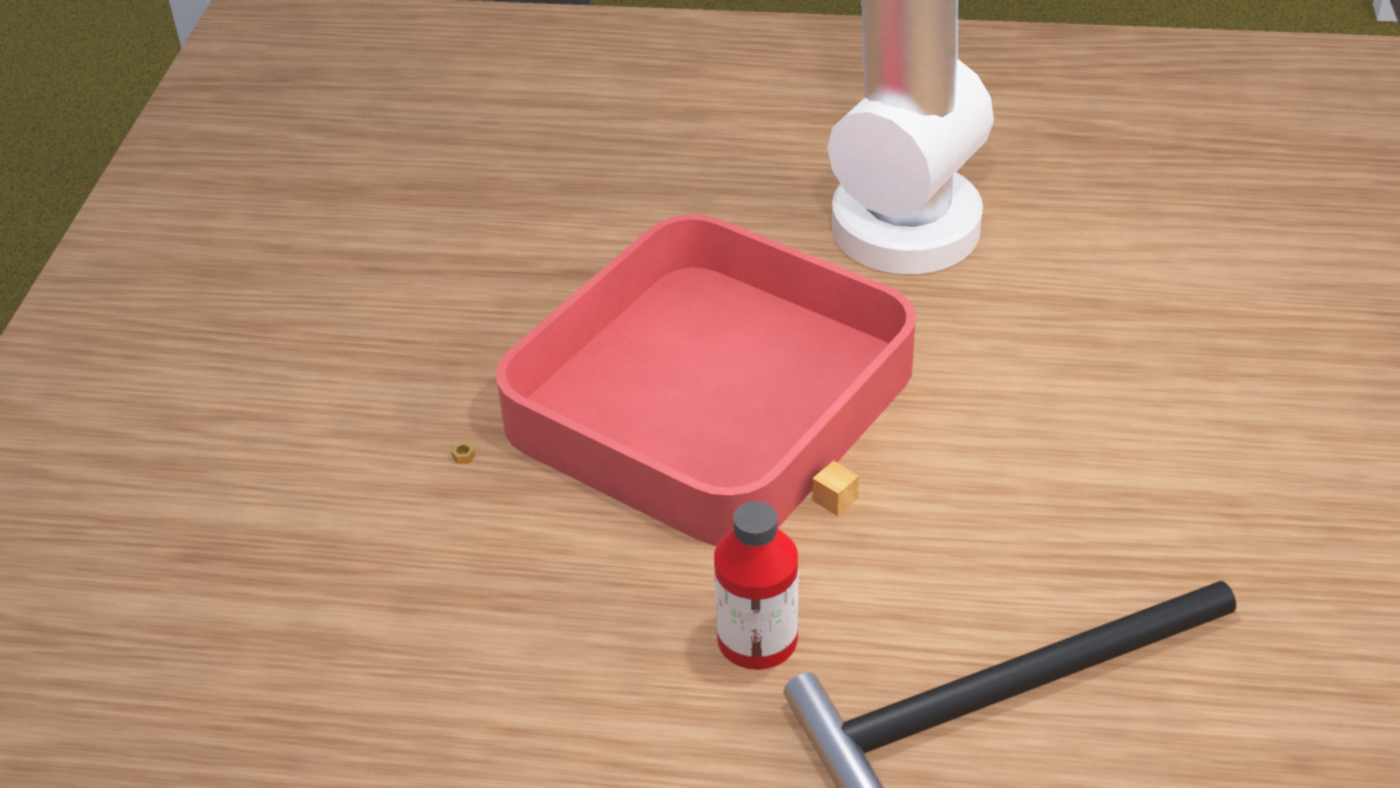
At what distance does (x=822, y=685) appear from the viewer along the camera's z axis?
1.256 metres

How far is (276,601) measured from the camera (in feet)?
4.445

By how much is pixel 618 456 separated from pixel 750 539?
0.196m

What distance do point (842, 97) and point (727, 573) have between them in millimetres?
736

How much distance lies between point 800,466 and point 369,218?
0.550 meters

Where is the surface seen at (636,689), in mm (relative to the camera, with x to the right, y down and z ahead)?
(-45, 210, 1283)

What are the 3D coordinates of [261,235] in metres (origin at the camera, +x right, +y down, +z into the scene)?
(-0.410, -0.148, 1.689)

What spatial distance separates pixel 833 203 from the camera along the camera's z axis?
5.393 feet

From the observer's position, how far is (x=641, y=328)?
1568 millimetres

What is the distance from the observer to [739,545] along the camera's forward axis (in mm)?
1232

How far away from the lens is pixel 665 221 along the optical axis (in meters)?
1.591

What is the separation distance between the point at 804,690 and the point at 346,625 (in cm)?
34.7

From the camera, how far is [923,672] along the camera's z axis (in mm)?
1285

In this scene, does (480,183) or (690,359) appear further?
(480,183)

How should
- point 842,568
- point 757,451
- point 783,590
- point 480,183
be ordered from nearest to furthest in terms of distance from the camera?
point 783,590, point 842,568, point 757,451, point 480,183

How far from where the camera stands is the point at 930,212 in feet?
5.260

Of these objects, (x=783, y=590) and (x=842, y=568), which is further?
(x=842, y=568)
